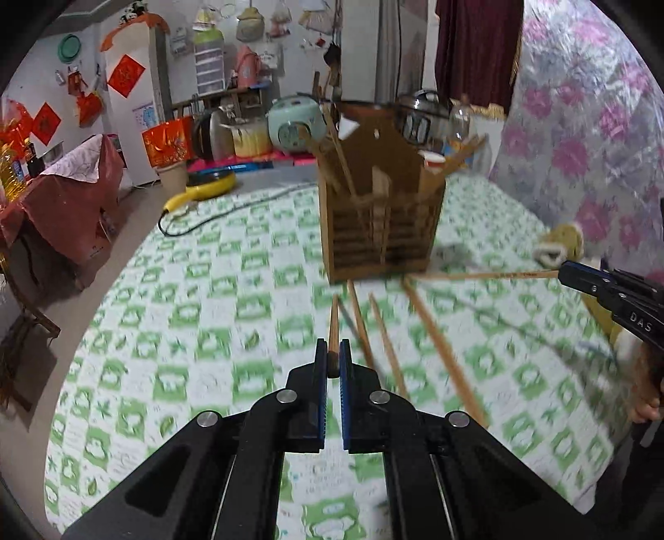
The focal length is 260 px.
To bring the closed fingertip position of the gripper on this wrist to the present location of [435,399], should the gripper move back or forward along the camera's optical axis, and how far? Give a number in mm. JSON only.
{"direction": "forward", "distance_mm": 77}

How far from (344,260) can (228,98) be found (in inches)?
80.88

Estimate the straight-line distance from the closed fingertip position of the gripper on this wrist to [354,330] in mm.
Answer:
145

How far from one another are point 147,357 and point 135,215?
6.536 feet

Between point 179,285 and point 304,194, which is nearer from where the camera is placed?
point 179,285

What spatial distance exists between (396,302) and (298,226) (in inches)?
9.05

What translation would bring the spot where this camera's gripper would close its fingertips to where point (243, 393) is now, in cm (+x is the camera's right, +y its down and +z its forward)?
(-8.3, 6.7, 8.1)

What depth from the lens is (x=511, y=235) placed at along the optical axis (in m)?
0.436

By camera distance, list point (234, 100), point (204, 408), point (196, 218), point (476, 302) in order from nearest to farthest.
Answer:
1. point (204, 408)
2. point (476, 302)
3. point (196, 218)
4. point (234, 100)

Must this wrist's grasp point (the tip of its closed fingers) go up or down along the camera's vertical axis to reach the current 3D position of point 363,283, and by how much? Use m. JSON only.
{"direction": "up", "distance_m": 0.033}

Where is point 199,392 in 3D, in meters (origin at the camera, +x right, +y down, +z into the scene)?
(-0.130, 0.106, 0.206)

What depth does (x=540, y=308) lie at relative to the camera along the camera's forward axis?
0.932 ft

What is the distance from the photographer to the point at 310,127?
774 millimetres

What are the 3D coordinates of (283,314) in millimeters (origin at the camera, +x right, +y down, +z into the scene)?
(-57, 36, 289)

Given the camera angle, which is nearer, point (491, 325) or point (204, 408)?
point (204, 408)

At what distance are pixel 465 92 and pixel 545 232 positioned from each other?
28.14 inches

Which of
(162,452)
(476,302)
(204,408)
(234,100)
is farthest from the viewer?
(234,100)

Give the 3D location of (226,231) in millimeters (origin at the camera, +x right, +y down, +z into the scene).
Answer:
(-198, -96, 438)

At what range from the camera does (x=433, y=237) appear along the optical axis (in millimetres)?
316

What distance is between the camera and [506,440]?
163 mm

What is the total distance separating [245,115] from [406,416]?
2.277m

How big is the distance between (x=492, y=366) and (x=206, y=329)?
32.5 centimetres

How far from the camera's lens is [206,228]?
452 mm

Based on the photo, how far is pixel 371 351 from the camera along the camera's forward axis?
252 millimetres

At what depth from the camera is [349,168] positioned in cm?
29.3

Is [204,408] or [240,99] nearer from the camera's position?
[204,408]

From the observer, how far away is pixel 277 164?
862mm
